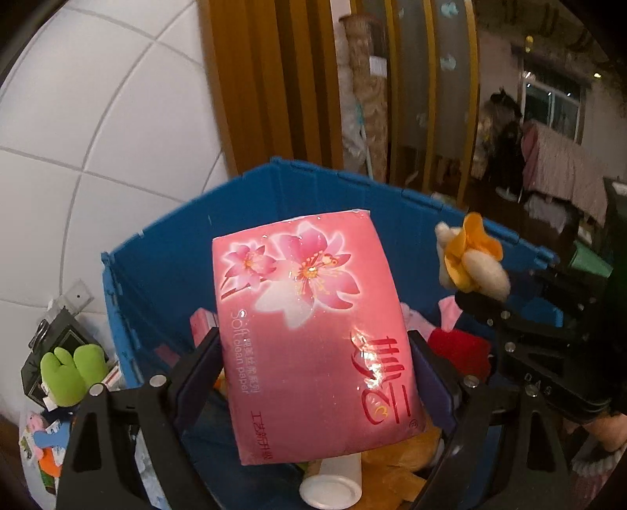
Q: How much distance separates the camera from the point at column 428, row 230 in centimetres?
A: 31.8 centimeters
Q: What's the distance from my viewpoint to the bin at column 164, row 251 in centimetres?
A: 38.6 centimeters
